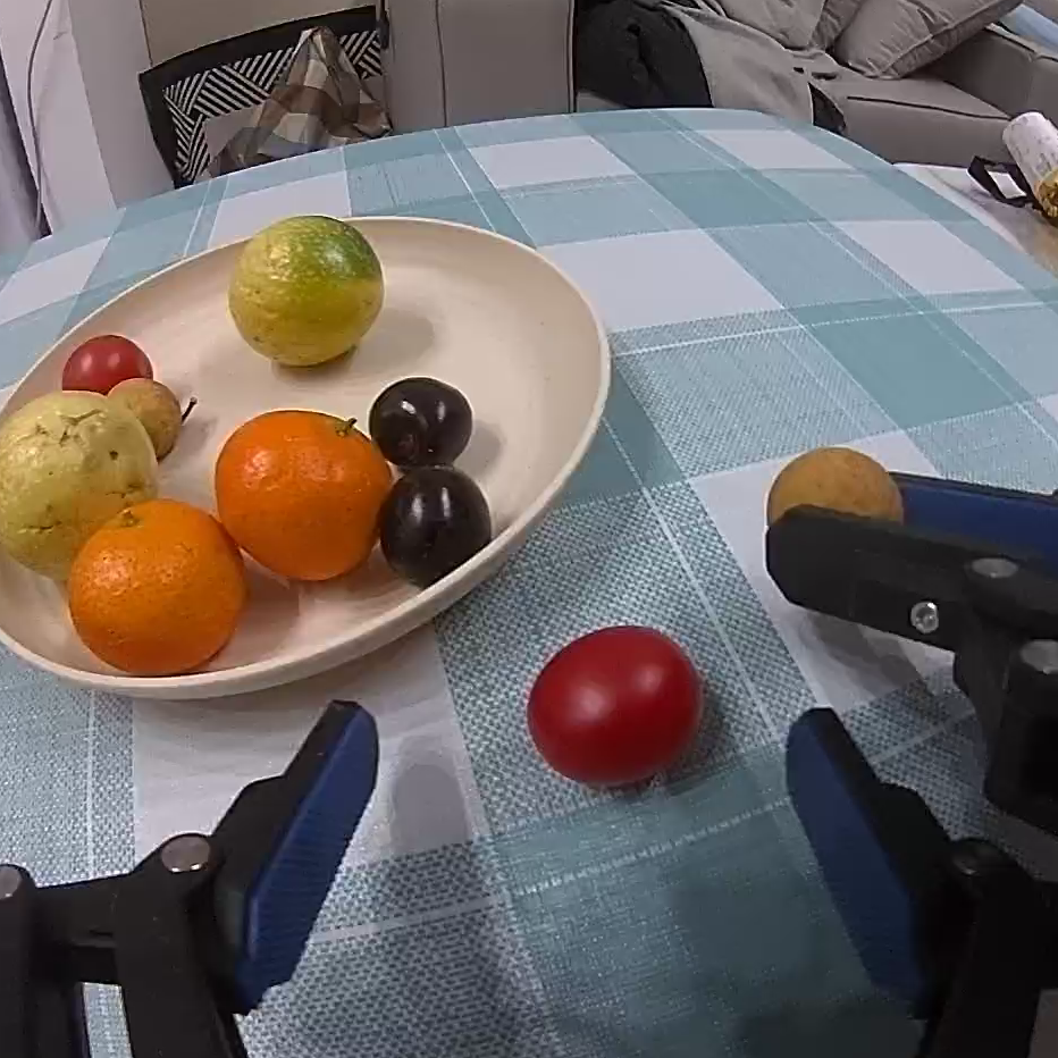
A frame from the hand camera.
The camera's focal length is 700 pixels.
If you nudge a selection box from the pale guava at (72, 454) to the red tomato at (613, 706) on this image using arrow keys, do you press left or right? right
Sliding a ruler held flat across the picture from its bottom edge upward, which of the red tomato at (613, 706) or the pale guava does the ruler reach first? the red tomato
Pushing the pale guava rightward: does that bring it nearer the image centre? yes
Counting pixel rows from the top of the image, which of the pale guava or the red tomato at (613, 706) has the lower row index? the pale guava
